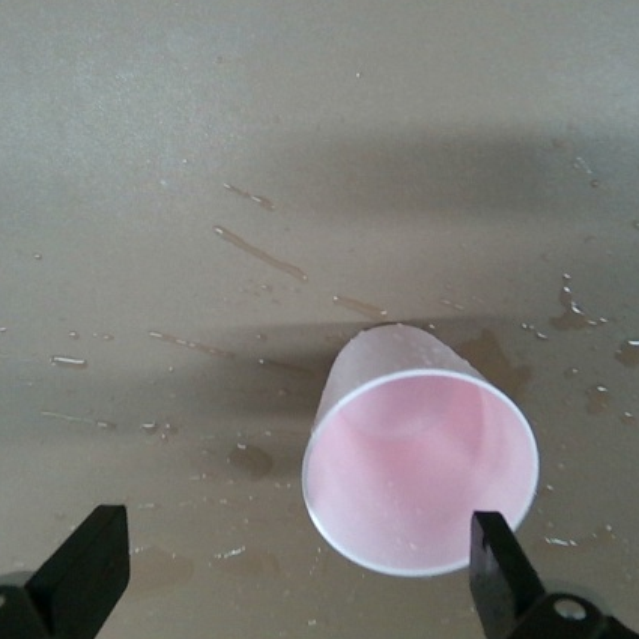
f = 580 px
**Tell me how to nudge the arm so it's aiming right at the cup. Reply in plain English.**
It needs 0.053 meters to the right and 0.015 meters up.

